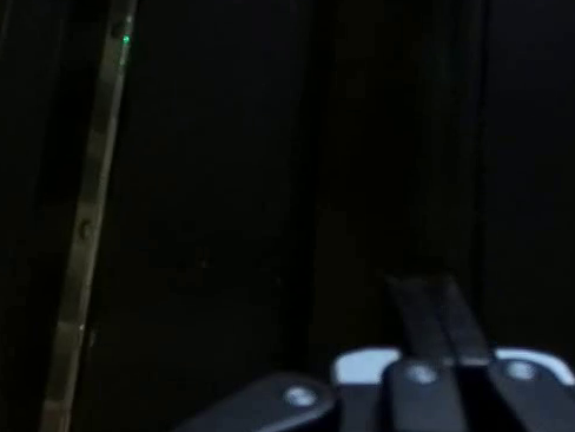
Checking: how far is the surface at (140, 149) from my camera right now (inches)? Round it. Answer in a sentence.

The surface at (140, 149) sits 9 in from the camera.

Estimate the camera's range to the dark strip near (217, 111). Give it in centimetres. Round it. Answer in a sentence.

The distance between the lens and the dark strip near (217, 111) is 23 cm.

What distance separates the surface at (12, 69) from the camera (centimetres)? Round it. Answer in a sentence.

From the viewpoint of this photo, the surface at (12, 69) is 26 cm away.

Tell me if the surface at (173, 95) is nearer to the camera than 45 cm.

Yes.

